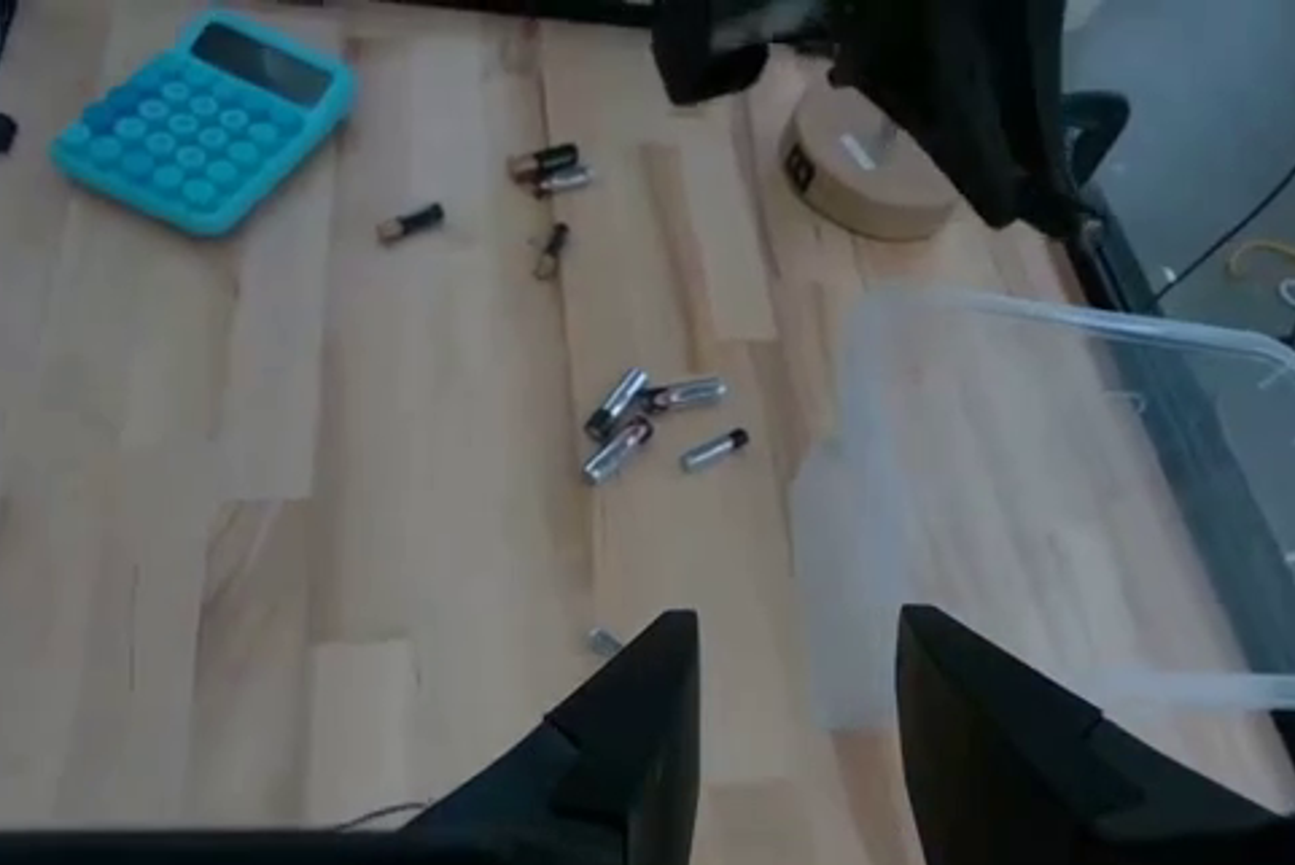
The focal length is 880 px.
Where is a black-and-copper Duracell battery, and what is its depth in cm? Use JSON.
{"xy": [636, 432], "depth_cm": 49.4}
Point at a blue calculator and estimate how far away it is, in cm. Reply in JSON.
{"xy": [205, 130], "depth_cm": 50.7}
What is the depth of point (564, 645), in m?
0.44
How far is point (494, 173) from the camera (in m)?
0.58
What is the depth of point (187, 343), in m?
0.47
